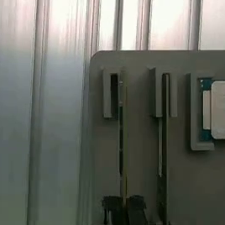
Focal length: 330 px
[request] Could you tell me how far apart point (16, 35) and point (96, 24) really are?
[reply] approx. 6 cm
[request] Could you tell me how far apart point (210, 192) and point (33, 181) really are?
[reply] approx. 14 cm
[request] Could you tell me how far apart point (179, 113) and point (151, 23) really are?
[reply] approx. 7 cm
[request] Estimate the distance between the camera and point (33, 181).
[reply] approx. 26 cm
[request] Quick one: depth of point (151, 23)?
[reply] approx. 26 cm
[request] Find the depth of point (16, 35).
[reply] approx. 25 cm
[request] the depth at point (96, 24)?
[reply] approx. 26 cm
